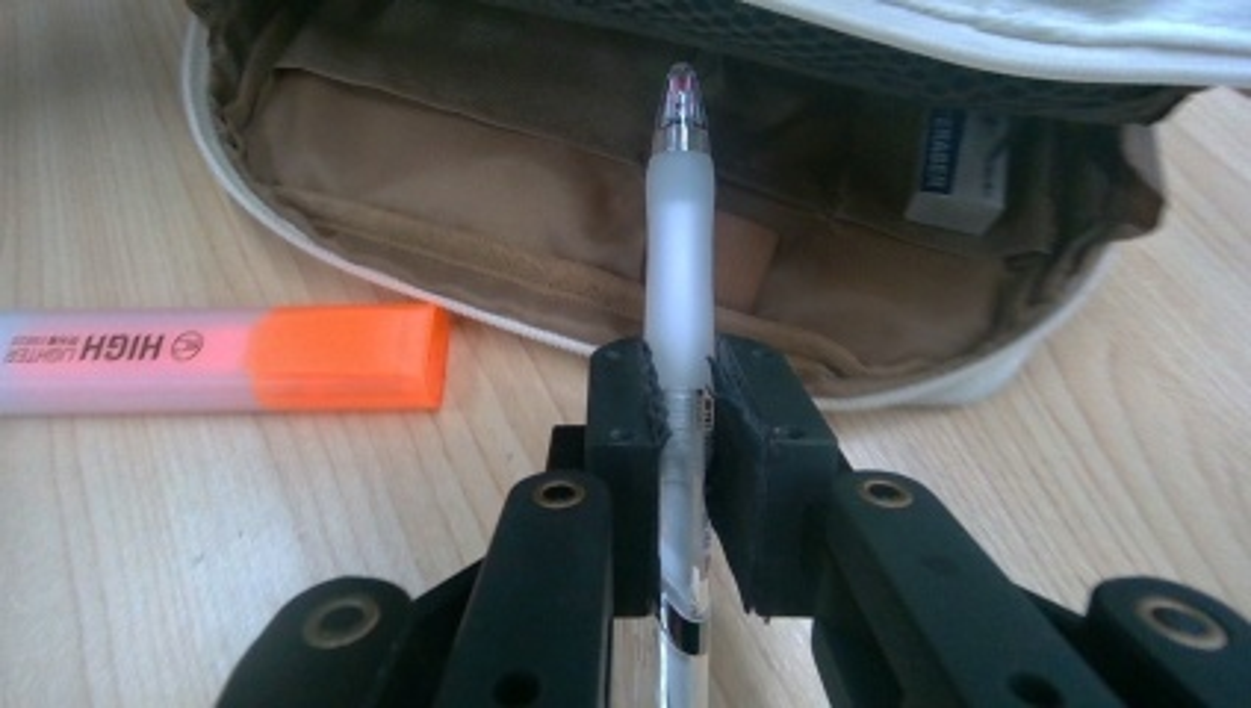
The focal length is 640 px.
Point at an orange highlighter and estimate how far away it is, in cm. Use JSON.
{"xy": [219, 358], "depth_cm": 13.7}
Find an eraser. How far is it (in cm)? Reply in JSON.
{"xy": [960, 157], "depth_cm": 14.5}
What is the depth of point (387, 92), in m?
0.17
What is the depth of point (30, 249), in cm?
17.3
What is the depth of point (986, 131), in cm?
14.7
